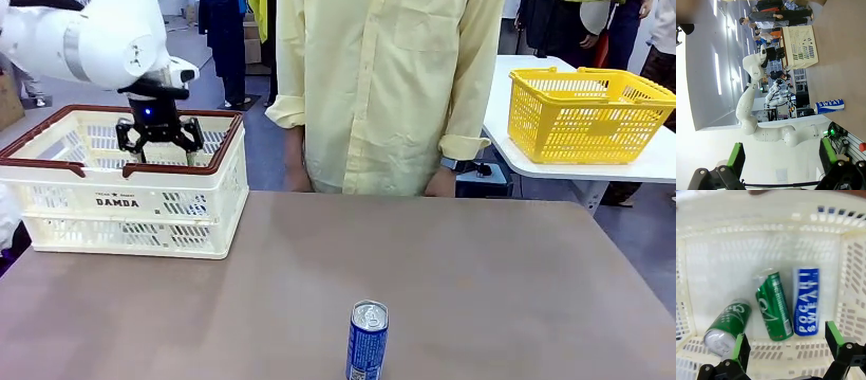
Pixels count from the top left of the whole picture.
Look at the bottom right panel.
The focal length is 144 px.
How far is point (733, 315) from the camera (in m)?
0.216
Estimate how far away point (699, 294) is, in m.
0.276
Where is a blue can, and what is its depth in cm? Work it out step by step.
Location: (806, 301)
Endpoints: (793, 301), (818, 302)
Size in pixels = √((818 - 793)² + (302 - 301)²) = 25 px
Physical size ≈ 4.0 cm
Distance from the camera = focal length × physical size / size in pixels = 144 × 4.0 / 25 = 23.0 cm
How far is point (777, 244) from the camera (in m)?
0.256
